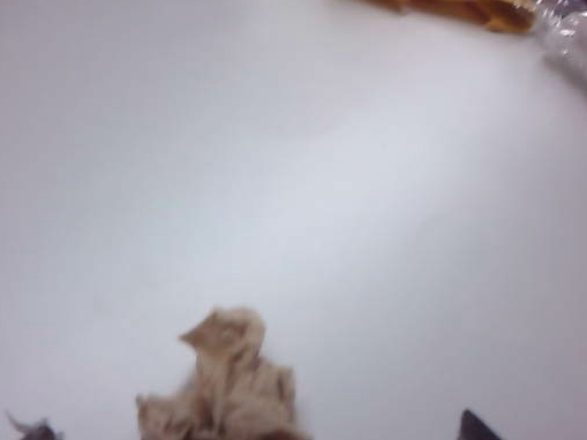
Q: please estimate depth for the surface at x=238, y=158
A: 2 cm B: 24 cm C: 5 cm D: 11 cm
A: B
Q: What depth does the camera see the surface at x=306, y=161 at?
A: 13 cm B: 91 cm C: 25 cm D: 48 cm
A: C
Q: The surface at x=534, y=190 vs the surface at x=345, y=17: is the first one farther from the camera?
A: No B: Yes
A: A
Q: Of the surface at x=76, y=232 and the surface at x=579, y=242, which sits deeper in the scene?
A: the surface at x=76, y=232 B: the surface at x=579, y=242
A: B
Q: What depth would a depth sensor at the camera report for the surface at x=317, y=263?
A: 42 cm B: 21 cm
A: B
Q: Not the pixel distance, the real one: how far is the surface at x=534, y=190 from the surface at x=238, y=158?
A: 16 cm B: 26 cm C: 10 cm
A: A
